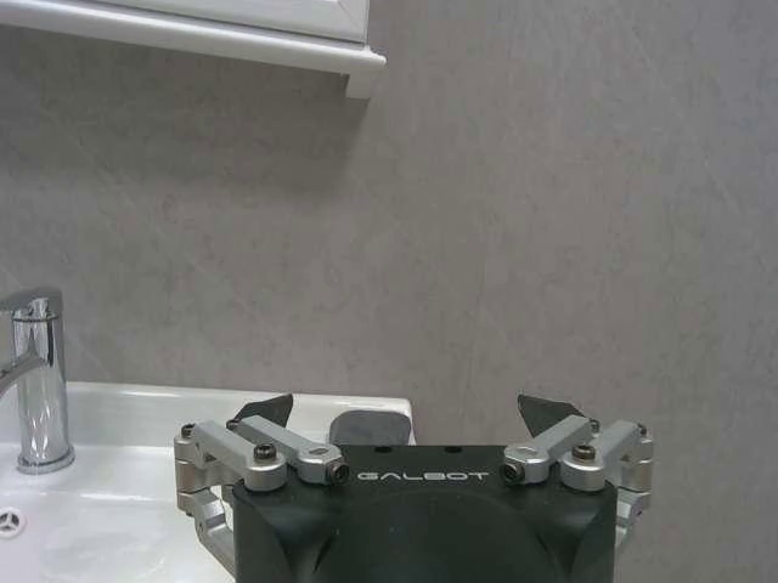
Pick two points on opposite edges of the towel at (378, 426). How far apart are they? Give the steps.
Real size ≈ 9.2 cm
Edge pixels: (329, 428), (411, 426)
Size in pixels = √((411 - 329)² + (428 - 426)²) = 82 px
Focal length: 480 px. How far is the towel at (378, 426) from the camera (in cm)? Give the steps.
Depth = focal length · real size / size in pixels = 480 · 9.2 / 82 = 53.9 cm
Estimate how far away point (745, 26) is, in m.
0.571
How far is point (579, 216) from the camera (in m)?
0.594
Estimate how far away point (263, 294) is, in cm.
57.1
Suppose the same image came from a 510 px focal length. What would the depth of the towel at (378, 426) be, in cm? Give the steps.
Depth = focal length · real size / size in pixels = 510 · 9.2 / 82 = 57.2 cm
